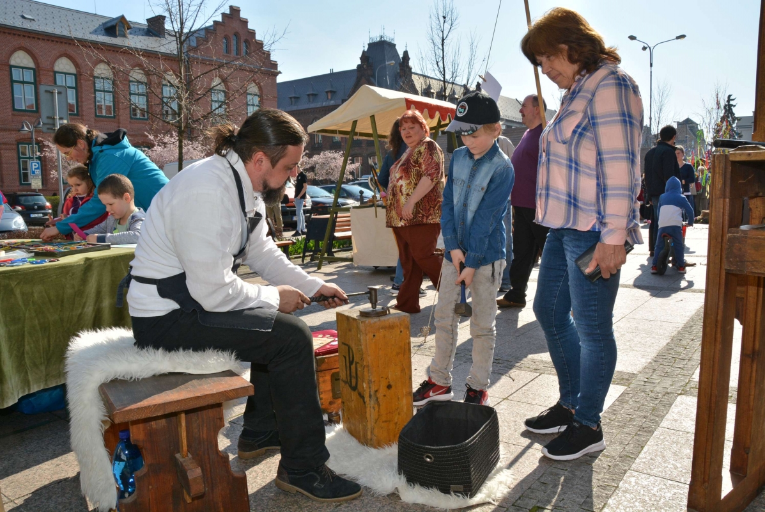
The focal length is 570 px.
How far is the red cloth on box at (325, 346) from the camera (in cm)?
335.6
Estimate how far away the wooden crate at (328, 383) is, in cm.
326.8
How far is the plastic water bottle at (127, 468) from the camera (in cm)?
237.9
